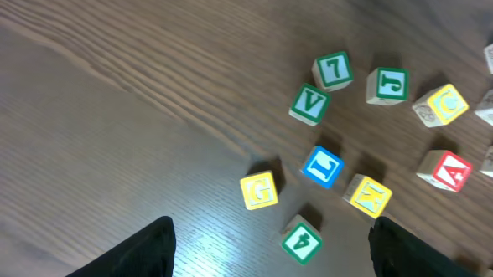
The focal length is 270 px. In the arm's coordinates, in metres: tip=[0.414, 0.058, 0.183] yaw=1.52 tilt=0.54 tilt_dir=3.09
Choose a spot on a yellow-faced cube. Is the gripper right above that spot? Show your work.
Yellow-faced cube: pixel (257, 186)
Spot straight below the gripper: (268, 187)
Gap right in the picture: about -0.010 m
Gap up in the picture: about 0.000 m
Picture right, in the arm's axes = (cos(yaw), sin(yaw)) = (cos(1.52), sin(1.52)) = (0.051, 0.999)
Picture up, in the arm's axes = (-sin(yaw), cos(yaw)) = (-0.999, 0.051)
Move = gap right * picture right + gap up * picture up = -0.010 * (0.051, 0.999) + 0.000 * (-0.999, 0.051) = (-0.001, -0.010) m
Target = tip + move = (0.414, 0.058) + (-0.001, -0.010) = (0.413, 0.048) m
Distance to move = sqrt((-0.001)^2 + (-0.010)^2) = 0.010 m
Lined up (within 0.02 m)? 0.010 < 0.02, so yes
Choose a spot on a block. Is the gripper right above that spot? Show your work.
Block: pixel (444, 170)
Spot straight below the gripper: (268, 187)
Gap right in the picture: about 0.164 m
Gap up in the picture: about 0.017 m
Picture right, in the arm's axes = (cos(yaw), sin(yaw)) = (cos(1.52), sin(1.52)) = (0.051, 0.999)
Picture up, in the arm's axes = (-sin(yaw), cos(yaw)) = (-0.999, 0.051)
Move = gap right * picture right + gap up * picture up = 0.164 * (0.051, 0.999) + 0.017 * (-0.999, 0.051) = (-0.009, 0.165) m
Target = tip + move = (0.414, 0.058) + (-0.009, 0.165) = (0.405, 0.223) m
Distance to move = sqrt((-0.009)^2 + 0.165^2) = 0.165 m
Lined up (within 0.02 m)? 0.165 >= 0.02, so no
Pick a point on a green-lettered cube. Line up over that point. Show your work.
Green-lettered cube: pixel (386, 79)
Spot straight below the gripper: (268, 187)
Gap right in the picture: about 0.111 m
Gap up in the picture: about 0.103 m
Picture right, in the arm's axes = (cos(yaw), sin(yaw)) = (cos(1.52), sin(1.52)) = (0.051, 0.999)
Picture up, in the arm's axes = (-sin(yaw), cos(yaw)) = (-0.999, 0.051)
Move = gap right * picture right + gap up * picture up = 0.111 * (0.051, 0.999) + 0.103 * (-0.999, 0.051) = (-0.097, 0.116) m
Target = tip + move = (0.414, 0.058) + (-0.097, 0.116) = (0.317, 0.174) m
Distance to move = sqrt((-0.097)^2 + 0.116^2) = 0.151 m
Lined up before the move (within 0.02 m)? 0.151 >= 0.02, so no
